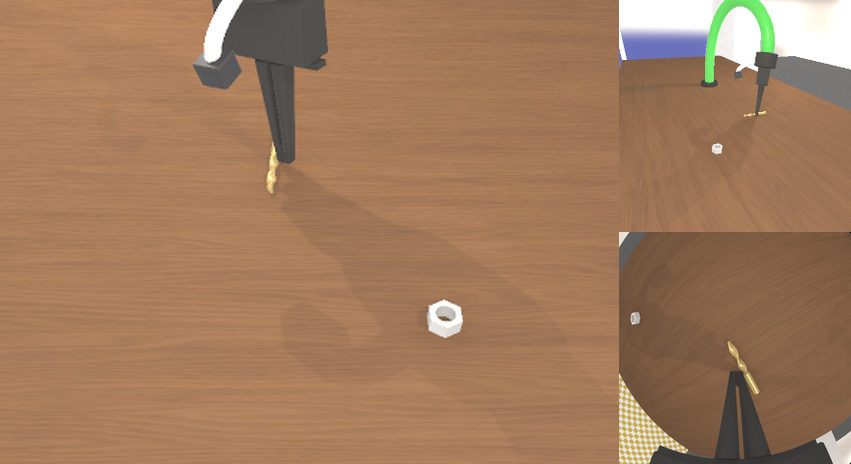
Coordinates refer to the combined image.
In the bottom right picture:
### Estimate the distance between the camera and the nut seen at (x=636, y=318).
I'd estimate 0.142 m.

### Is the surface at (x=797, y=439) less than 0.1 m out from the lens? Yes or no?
No

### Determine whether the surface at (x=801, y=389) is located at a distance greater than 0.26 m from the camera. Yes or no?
No

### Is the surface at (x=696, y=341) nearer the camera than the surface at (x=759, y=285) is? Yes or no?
No

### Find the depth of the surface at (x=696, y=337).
That's 0.143 m.

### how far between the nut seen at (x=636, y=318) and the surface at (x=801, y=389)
Just about 0.342 m.

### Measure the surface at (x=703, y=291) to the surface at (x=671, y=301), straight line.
Estimated: 0.059 m.

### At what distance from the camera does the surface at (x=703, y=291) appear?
Maybe 0.124 m.

